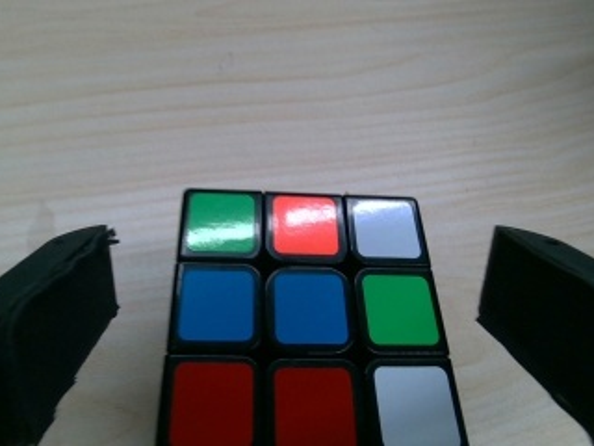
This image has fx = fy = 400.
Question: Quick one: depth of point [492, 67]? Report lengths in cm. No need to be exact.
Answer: 22 cm or so.

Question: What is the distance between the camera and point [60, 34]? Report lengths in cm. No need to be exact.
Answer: It's 19 cm away.

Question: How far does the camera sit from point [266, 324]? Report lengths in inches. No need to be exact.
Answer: Maybe 3 in.

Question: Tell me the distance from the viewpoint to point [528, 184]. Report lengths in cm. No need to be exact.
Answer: It's roughly 18 cm from the lens.

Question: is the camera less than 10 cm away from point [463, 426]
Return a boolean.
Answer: True

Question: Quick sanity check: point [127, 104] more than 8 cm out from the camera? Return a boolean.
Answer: True

